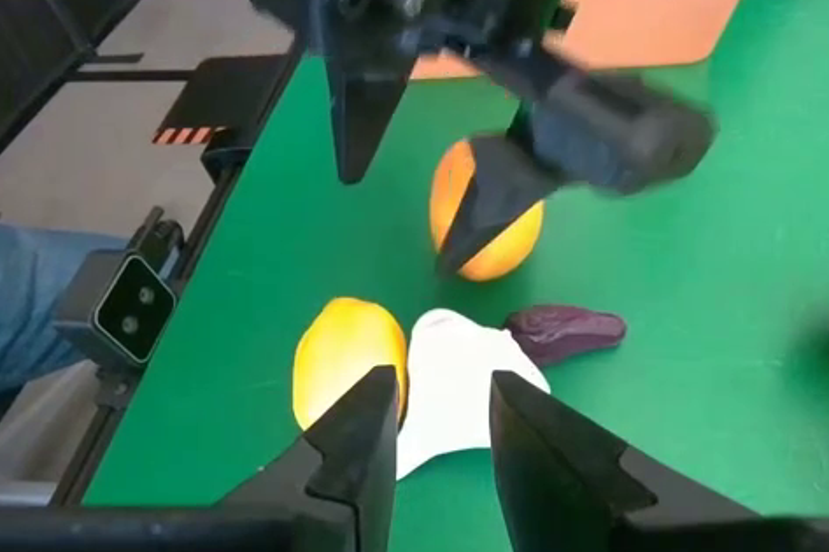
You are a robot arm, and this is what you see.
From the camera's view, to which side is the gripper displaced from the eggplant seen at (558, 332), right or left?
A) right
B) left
B)
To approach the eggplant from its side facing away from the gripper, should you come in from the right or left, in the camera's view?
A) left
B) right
B)
